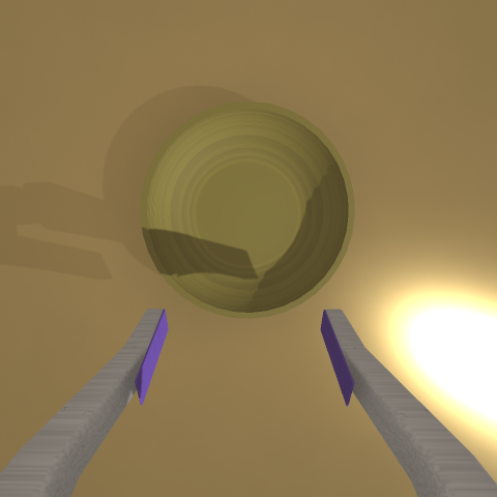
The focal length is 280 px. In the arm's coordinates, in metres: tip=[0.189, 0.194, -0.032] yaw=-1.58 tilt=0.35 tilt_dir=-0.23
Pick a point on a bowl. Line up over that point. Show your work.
Bowl: pixel (247, 209)
Spot straight below the gripper: (241, 308)
Gap right in the picture ≈ 0.004 m
Gap up in the picture ≈ 0.047 m
Picture right, in the arm's axes = (cos(yaw), sin(yaw)) = (cos(-1.58), sin(-1.58)) = (-0.009, -1.000)
Picture up, in the arm's axes = (-sin(yaw), cos(yaw)) = (1.000, -0.009)
Move = gap right * picture right + gap up * picture up = 0.004 * (-0.009, -1.000) + 0.047 * (1.000, -0.009) = (0.047, -0.004) m
Target = tip + move = (0.189, 0.194) + (0.047, -0.004) = (0.236, 0.190) m
Distance to move = sqrt(0.047^2 + (-0.004)^2) = 0.047 m
Lined up already (within 0.02 m)? 0.047 >= 0.02, so no
